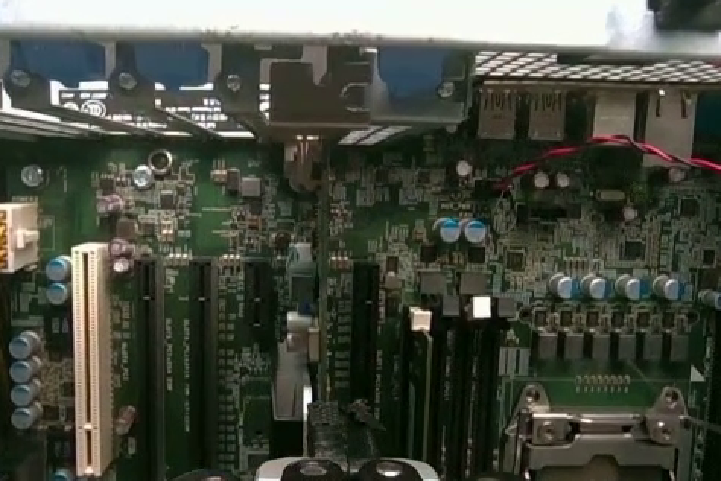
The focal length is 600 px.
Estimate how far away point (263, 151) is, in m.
0.225
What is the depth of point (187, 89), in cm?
11.6
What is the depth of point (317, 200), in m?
0.227
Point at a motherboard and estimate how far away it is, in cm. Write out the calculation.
Pixel: (487, 288)
Opposite edges: (12, 301), (714, 318)
Size in pixels = √((714 - 12)² + (318 - 301)²) = 702 px
Real size ≈ 27.3 cm
Depth = focal length × real size / size in pixels = 600 × 27.3 / 702 = 23.3 cm
